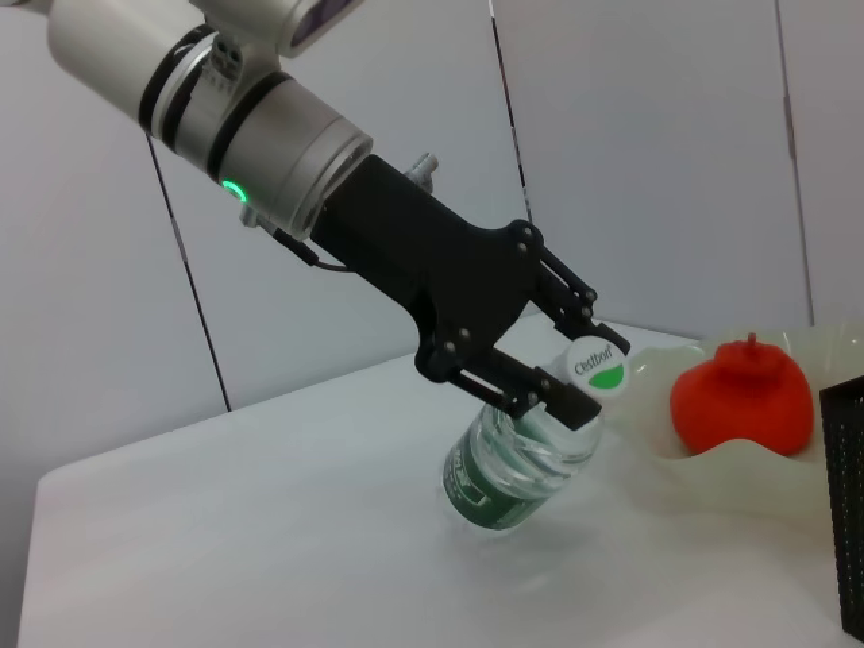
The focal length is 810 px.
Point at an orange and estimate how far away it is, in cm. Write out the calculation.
Location: (741, 397)
Edges: (741, 438), (742, 340)
Apparent size = sqrt((742 - 741)**2 + (438 - 340)**2) = 98 px
Physical size ~ 6.3 cm
Distance = focal length * physical size / apparent size = 810 * 6.3 / 98 = 52.1 cm
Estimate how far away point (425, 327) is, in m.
0.358
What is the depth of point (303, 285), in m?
0.911
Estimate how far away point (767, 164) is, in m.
0.656
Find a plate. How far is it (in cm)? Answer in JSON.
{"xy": [756, 466], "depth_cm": 47.4}
